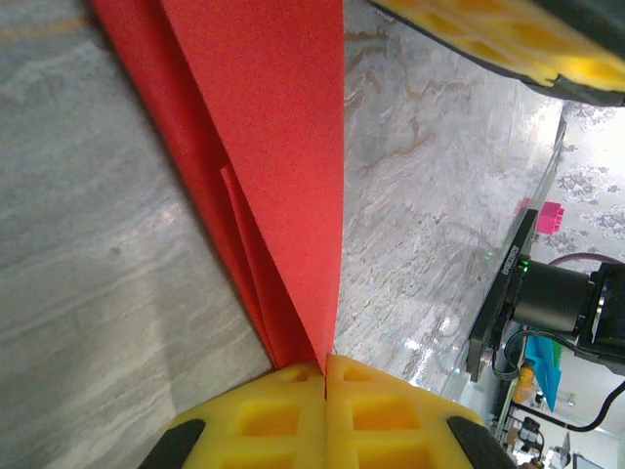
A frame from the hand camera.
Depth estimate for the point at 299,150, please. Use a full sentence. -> The estimated depth of the point at 299,150 from the camera is 6.7 cm.
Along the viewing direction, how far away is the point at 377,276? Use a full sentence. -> The point at 377,276 lies at roughly 12.0 cm from the camera.
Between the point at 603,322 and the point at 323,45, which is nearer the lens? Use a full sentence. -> Between the point at 603,322 and the point at 323,45, the nearer to the camera turns out to be the point at 323,45.
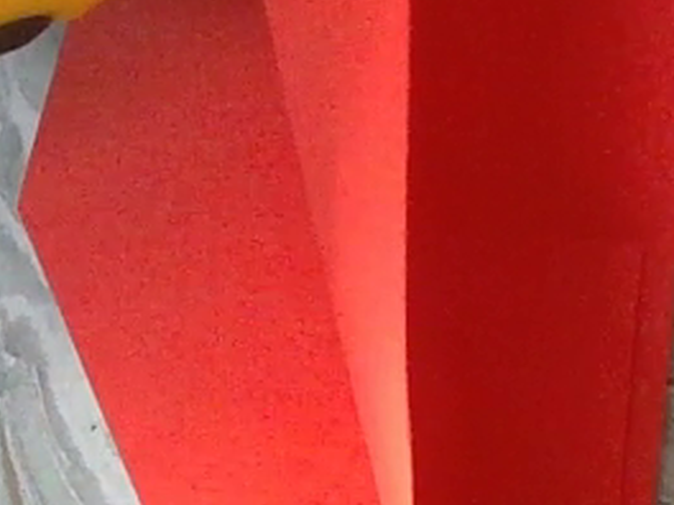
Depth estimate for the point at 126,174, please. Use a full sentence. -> The estimated depth of the point at 126,174 from the camera is 13.5 cm.
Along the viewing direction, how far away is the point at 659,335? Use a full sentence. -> The point at 659,335 lies at roughly 8.6 cm from the camera.
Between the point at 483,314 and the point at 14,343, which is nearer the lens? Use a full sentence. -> Between the point at 483,314 and the point at 14,343, the nearer to the camera turns out to be the point at 483,314.
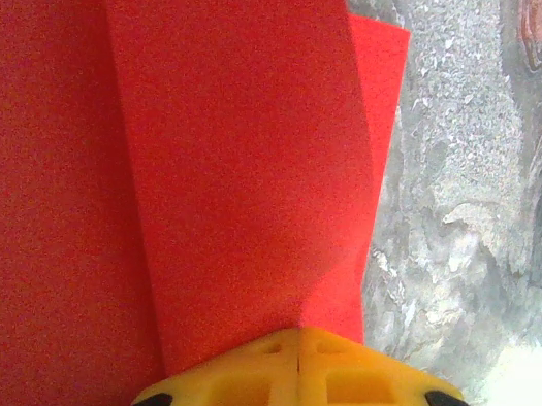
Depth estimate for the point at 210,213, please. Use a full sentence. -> The estimated depth of the point at 210,213 from the camera is 6.7 cm.
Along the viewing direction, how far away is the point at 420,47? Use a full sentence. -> The point at 420,47 lies at roughly 10.0 cm from the camera.
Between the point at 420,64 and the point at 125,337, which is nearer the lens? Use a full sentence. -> Between the point at 420,64 and the point at 125,337, the nearer to the camera turns out to be the point at 125,337.
